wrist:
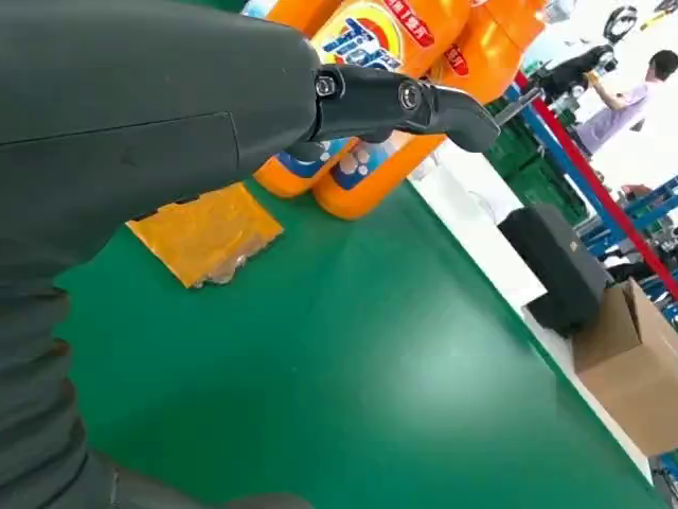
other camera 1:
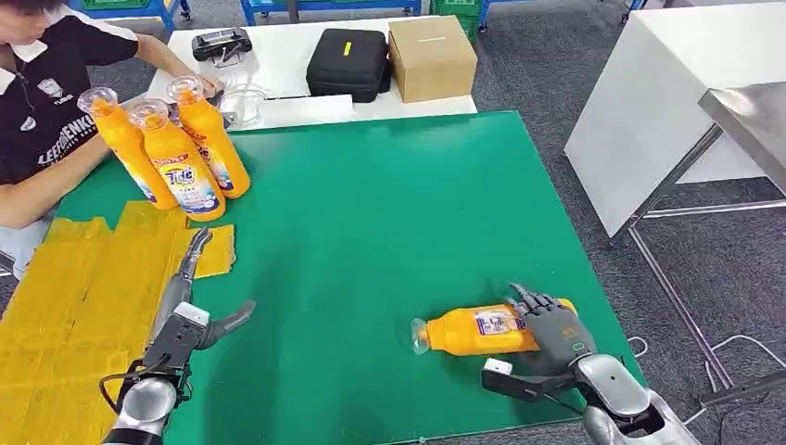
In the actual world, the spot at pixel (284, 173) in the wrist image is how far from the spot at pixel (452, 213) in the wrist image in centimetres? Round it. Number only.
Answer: 34
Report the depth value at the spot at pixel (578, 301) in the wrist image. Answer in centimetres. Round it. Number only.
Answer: 68
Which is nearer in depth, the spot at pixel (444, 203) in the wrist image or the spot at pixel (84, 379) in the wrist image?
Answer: spot at pixel (84, 379) in the wrist image
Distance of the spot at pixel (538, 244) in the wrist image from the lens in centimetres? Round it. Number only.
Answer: 70
